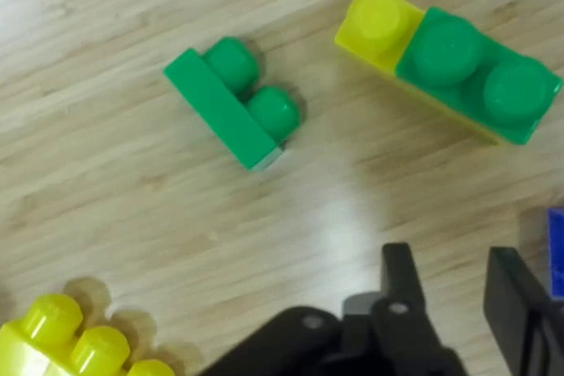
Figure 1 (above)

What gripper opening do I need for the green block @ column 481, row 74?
Roughly 3.2 cm
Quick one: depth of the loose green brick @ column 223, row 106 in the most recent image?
Roughly 28.2 cm
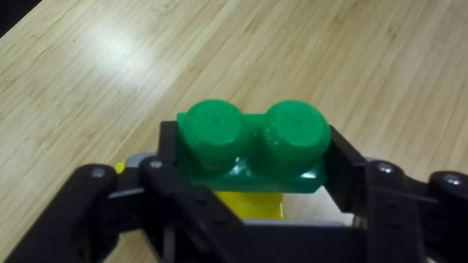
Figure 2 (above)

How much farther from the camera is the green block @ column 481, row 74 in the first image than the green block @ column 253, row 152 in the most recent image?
9.6 cm
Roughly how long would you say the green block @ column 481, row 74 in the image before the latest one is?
Roughly 5.9 cm
